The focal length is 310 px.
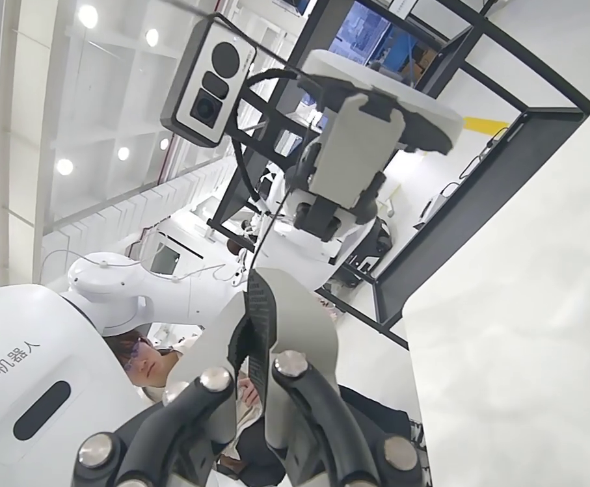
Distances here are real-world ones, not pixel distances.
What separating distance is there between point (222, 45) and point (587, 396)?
1.198 ft

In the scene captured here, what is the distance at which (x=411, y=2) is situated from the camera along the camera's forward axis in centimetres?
250.2

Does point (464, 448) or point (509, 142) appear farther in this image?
point (509, 142)

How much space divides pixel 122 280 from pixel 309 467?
0.471 metres

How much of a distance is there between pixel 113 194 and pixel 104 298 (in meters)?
4.625

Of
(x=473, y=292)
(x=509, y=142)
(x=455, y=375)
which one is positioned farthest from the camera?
(x=509, y=142)

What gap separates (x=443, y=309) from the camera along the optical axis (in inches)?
18.90

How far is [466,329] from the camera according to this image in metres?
0.409

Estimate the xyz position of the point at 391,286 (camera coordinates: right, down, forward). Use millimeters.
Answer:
(310, 147, 1052)

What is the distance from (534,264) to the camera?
0.379m

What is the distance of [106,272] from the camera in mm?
454

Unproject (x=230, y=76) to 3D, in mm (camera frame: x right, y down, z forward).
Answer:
(-41, -103, 201)

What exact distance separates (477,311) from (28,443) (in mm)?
516

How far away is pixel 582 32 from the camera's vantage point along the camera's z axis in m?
1.497

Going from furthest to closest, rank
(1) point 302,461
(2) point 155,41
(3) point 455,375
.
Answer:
(2) point 155,41 > (3) point 455,375 > (1) point 302,461

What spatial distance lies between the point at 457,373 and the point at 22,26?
11.899 ft

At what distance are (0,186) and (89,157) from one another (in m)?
1.056

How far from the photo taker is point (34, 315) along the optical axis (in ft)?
1.051

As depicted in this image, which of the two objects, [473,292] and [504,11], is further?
[504,11]

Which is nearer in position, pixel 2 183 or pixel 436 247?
pixel 436 247

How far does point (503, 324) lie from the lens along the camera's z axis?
36.4 cm

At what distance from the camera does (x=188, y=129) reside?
196 mm

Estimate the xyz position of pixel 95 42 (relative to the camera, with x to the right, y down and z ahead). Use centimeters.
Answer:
(-194.1, -196.9, 298.4)
